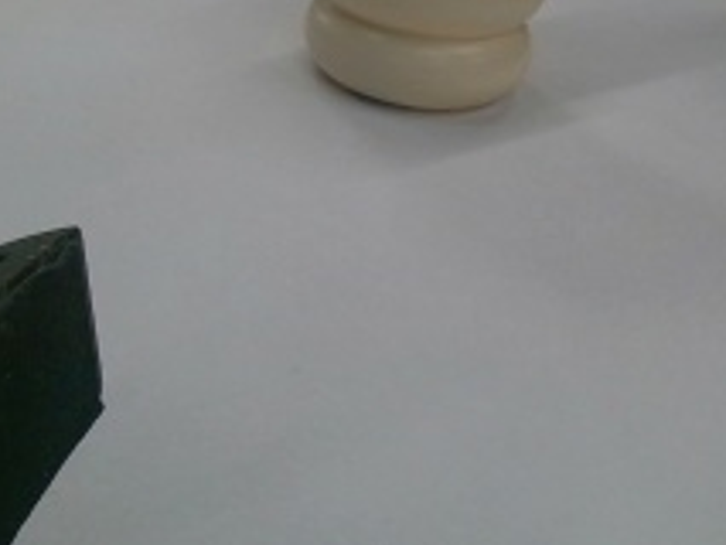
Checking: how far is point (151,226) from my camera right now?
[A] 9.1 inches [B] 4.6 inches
A
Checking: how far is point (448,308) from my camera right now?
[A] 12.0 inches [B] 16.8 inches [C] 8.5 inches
C
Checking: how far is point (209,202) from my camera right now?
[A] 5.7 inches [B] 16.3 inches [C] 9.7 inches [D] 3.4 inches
C
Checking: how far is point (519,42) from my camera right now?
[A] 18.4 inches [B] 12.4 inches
B
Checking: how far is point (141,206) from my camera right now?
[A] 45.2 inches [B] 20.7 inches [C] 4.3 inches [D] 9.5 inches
D
